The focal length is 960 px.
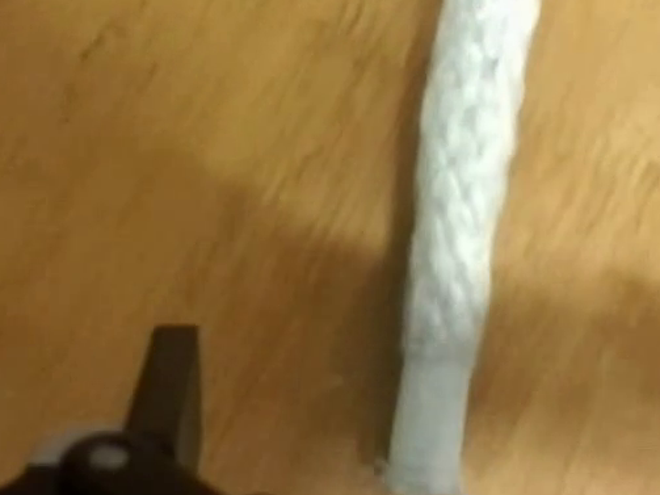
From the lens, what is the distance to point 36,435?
0.18m

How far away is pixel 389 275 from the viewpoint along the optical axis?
0.19m

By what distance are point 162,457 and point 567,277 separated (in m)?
0.10

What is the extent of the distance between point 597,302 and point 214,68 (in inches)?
3.46

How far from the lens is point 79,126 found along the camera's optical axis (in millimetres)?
177

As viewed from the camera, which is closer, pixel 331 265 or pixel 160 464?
pixel 160 464

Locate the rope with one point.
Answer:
(473,128)

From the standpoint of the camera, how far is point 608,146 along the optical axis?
7.58 inches

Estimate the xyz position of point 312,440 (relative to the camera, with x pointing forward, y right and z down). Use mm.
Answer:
(186, -3, 37)

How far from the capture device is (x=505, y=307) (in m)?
0.19

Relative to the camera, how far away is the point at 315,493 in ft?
0.61

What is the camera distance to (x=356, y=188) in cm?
18.5

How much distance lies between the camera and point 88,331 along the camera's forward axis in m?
0.18

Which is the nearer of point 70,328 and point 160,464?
point 160,464

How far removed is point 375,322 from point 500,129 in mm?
43

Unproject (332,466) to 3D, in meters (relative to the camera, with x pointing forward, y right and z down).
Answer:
(0.186, 0.000, 0.043)

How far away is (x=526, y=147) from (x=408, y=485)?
0.07m
